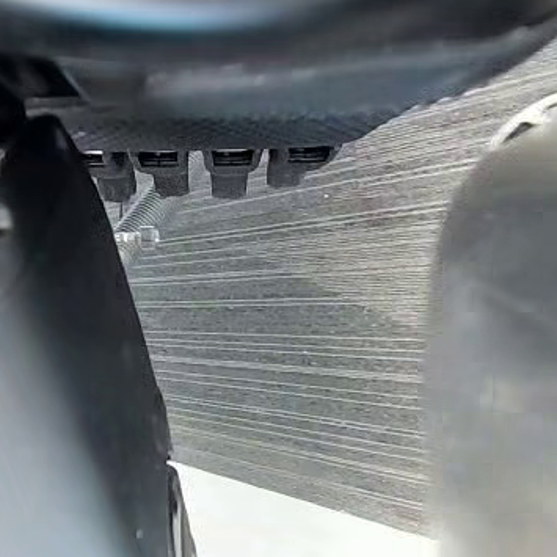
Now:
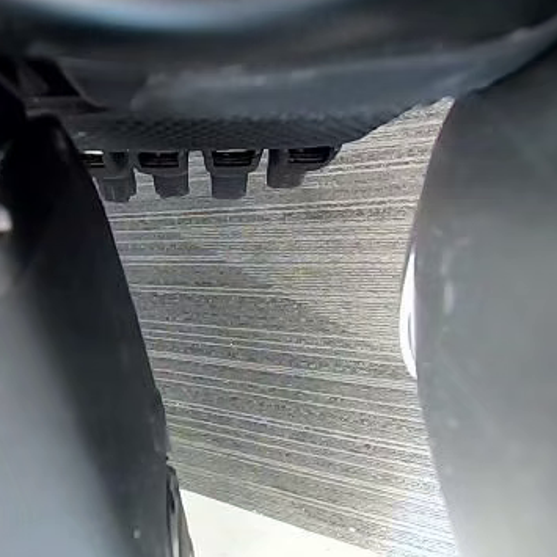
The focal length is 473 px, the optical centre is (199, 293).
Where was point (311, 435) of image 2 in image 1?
[393, 436]
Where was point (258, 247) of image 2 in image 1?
[323, 257]
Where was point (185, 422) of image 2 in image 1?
[267, 427]
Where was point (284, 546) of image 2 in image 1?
[374, 545]
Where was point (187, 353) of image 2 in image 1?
[263, 362]
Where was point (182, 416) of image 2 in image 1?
[264, 421]
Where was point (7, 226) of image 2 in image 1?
on the gripper
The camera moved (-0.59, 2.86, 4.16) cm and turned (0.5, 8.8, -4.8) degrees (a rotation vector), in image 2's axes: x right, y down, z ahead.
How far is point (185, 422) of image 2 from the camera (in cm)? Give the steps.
Same point in image 1: (267, 427)
Lens distortion: small
Without the rotation = (267, 427) rotated by (-0.5, -8.8, 4.8) degrees = (183, 432)
Shift in y = 432 - 422 = 10 px
Pixels from centre = 432 - 293 = 139 px
Depth = (focal length · move down - pixels from centre · move ahead) / shift = (473 · 2.86 - 139 · 4.16) / 10 = (1352.78 - 578.24) / 10 = 774.54 / 10 = 77.5 cm
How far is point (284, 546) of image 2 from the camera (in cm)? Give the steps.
Same point in image 1: (374, 545)
Lens distortion: small
Without the rotation = (374, 545) rotated by (-0.5, -8.8, 4.8) degrees = (275, 550)
Shift in x = 275 - 284 = -9 px, too small to triangulate
Depth ≈ 67.0 cm
